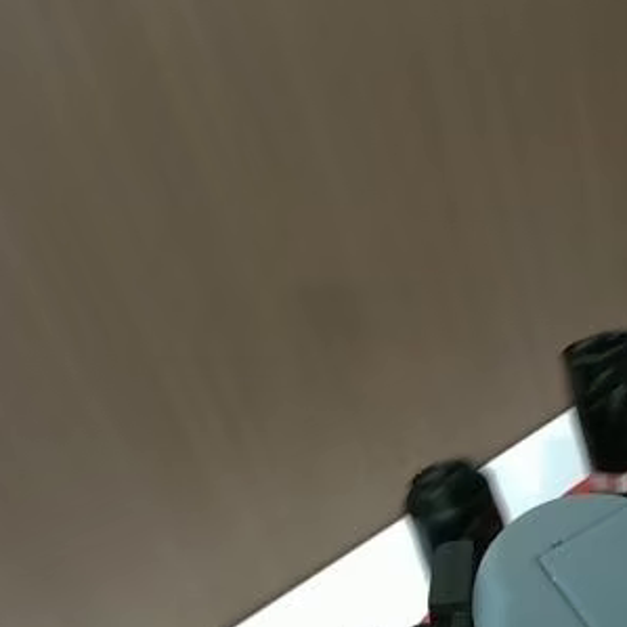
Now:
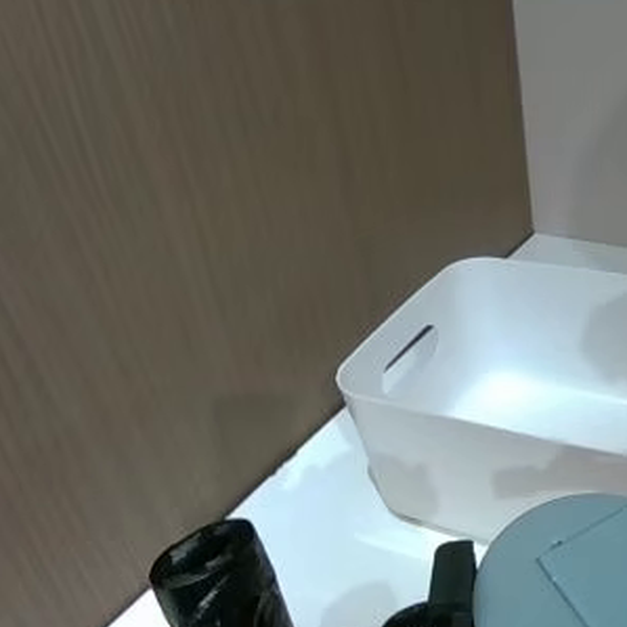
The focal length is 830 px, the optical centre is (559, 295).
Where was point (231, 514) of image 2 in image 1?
hidden
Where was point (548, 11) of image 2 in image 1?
out of view
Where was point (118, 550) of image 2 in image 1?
[512, 393]
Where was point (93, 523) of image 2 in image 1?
[498, 365]
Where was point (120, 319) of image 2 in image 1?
[535, 202]
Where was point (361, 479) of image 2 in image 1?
out of view
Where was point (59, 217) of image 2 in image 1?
[504, 110]
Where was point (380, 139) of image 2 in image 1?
out of view
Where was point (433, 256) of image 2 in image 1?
out of view
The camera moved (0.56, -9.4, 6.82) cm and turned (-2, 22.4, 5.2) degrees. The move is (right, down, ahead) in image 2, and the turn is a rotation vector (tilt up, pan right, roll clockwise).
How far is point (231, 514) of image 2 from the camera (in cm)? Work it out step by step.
In image 1: hidden, so can't triangulate
Depth by eye ~ 61.0 cm
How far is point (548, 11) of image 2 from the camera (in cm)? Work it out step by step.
In image 1: out of view, so can't triangulate
Depth by eye ~ 82.1 cm
